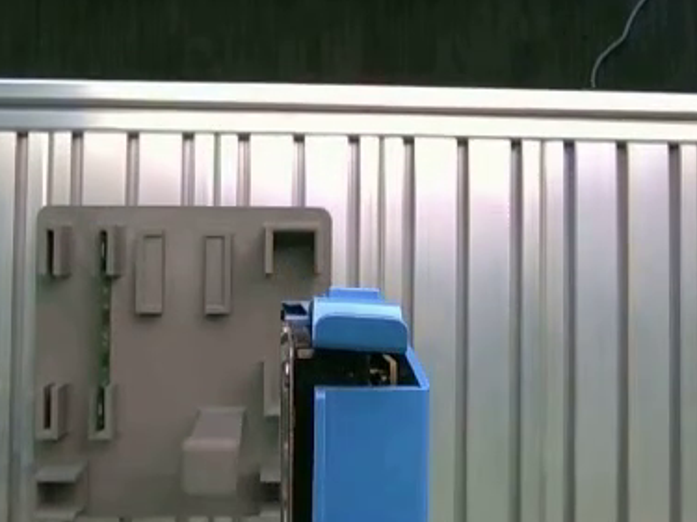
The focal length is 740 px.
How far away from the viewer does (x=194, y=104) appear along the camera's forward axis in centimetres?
52.3

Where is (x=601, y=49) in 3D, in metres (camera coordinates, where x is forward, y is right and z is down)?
(1.422, 0.478, -0.403)

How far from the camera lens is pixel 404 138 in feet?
1.77

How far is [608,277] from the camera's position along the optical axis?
21.77 inches

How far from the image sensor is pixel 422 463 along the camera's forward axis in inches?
4.84

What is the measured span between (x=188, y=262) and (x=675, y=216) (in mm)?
359

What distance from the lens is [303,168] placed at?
1.745 ft

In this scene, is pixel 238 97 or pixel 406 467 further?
pixel 238 97

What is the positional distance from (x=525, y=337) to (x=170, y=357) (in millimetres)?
255

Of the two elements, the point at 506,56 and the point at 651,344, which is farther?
the point at 506,56

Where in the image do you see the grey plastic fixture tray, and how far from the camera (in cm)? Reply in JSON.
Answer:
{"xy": [175, 355], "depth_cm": 50.7}

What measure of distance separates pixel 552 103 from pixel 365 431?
1.554 ft

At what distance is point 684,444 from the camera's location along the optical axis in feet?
1.83

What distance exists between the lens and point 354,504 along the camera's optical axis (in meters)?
0.12

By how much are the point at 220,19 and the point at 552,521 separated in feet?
3.57

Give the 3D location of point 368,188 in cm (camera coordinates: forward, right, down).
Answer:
(53.5, 1.4, -5.3)

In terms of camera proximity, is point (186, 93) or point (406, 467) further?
point (186, 93)

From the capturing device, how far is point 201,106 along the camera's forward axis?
52.5 centimetres
